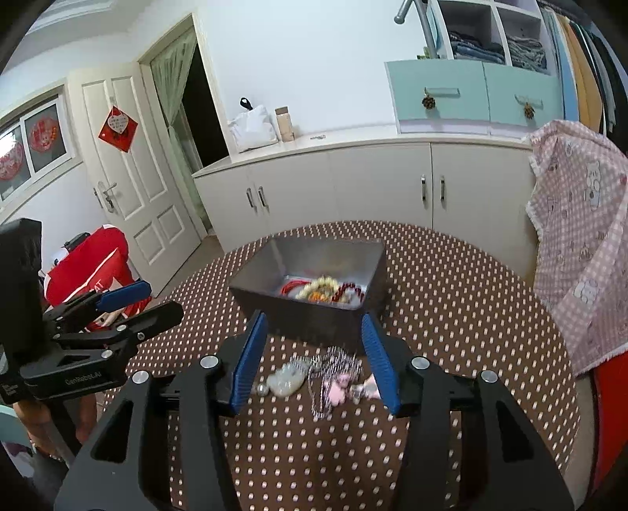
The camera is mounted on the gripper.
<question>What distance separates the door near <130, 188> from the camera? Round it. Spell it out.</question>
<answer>one hundred forty-one centimetres</answer>
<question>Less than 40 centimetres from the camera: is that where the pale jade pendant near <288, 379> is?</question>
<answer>yes</answer>
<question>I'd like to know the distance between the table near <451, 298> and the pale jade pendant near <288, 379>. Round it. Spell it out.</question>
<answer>nineteen centimetres</answer>
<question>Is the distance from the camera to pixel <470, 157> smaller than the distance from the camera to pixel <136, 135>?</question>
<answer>yes</answer>
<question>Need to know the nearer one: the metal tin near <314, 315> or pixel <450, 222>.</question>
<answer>the metal tin near <314, 315></answer>
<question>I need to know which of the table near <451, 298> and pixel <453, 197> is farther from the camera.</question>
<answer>pixel <453, 197></answer>
